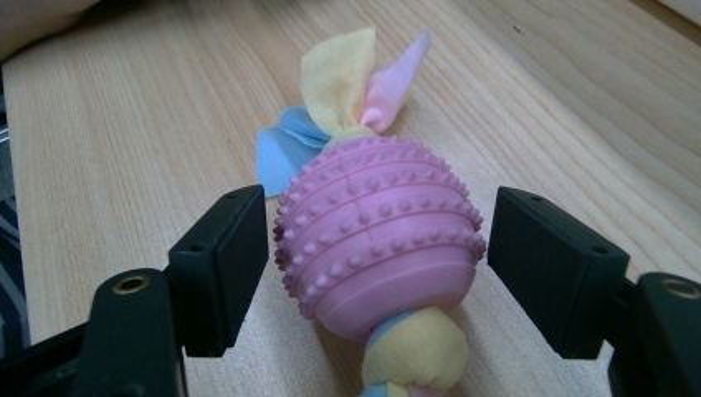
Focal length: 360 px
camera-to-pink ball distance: 7.5 centimetres.
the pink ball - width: 4.8 centimetres.
